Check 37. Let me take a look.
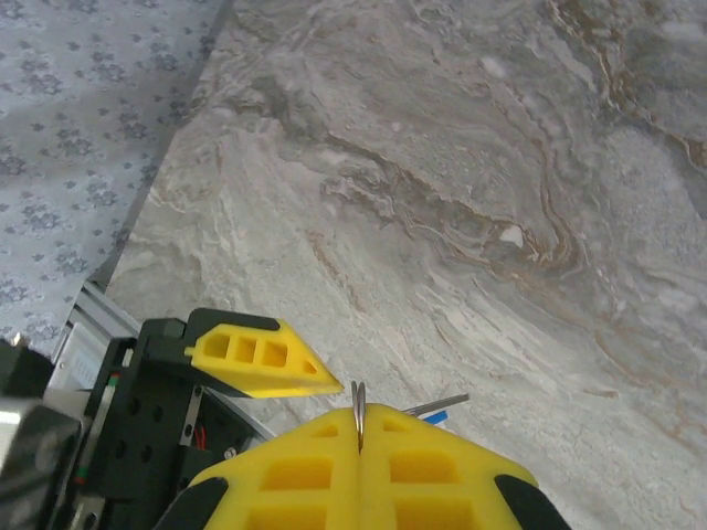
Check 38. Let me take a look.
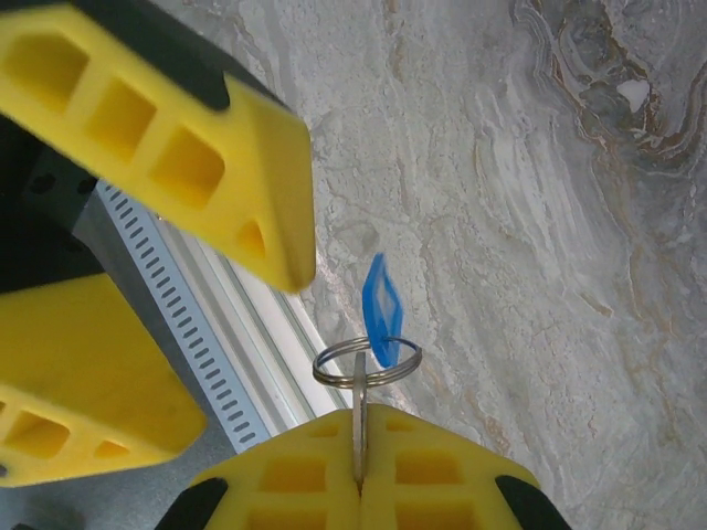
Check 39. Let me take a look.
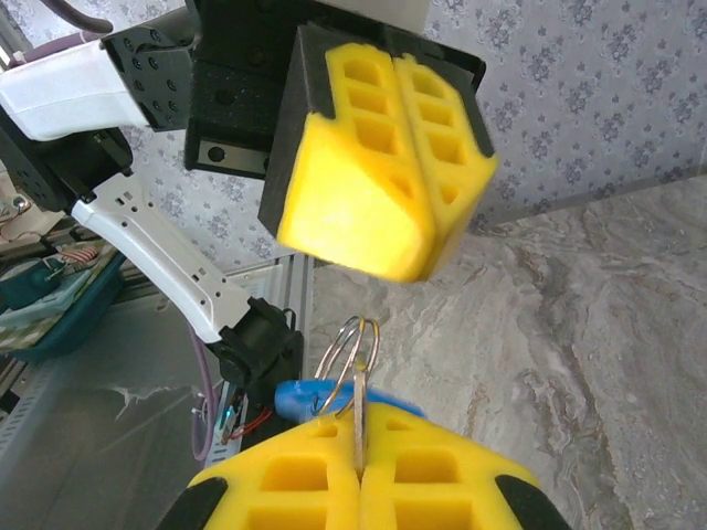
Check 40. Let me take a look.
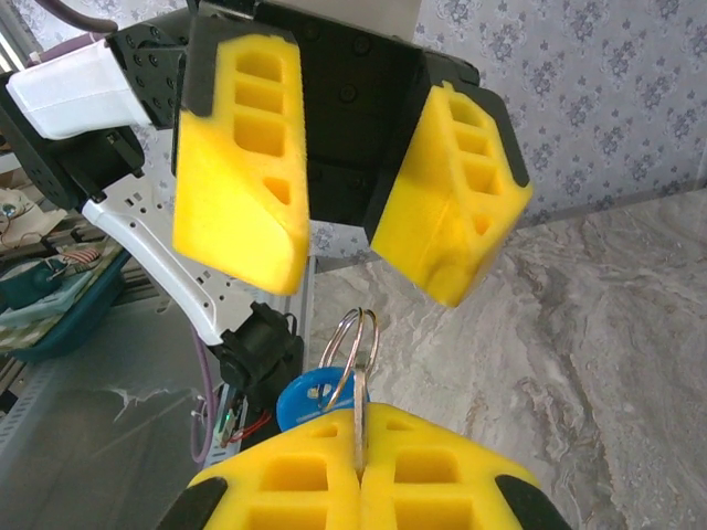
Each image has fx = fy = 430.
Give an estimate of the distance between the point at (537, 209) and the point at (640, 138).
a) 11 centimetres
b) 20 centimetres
b)
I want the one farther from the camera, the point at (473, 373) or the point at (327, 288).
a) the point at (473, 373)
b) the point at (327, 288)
b)
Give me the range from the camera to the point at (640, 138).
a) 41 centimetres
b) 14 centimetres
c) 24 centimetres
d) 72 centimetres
d)
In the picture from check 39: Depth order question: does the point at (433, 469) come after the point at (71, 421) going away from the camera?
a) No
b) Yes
a)
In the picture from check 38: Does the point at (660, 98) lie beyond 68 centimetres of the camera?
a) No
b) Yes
a)
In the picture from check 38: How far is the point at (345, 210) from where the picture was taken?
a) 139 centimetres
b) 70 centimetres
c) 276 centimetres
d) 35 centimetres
d)
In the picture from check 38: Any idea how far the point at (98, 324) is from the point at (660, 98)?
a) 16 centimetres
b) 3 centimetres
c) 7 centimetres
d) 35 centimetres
d)
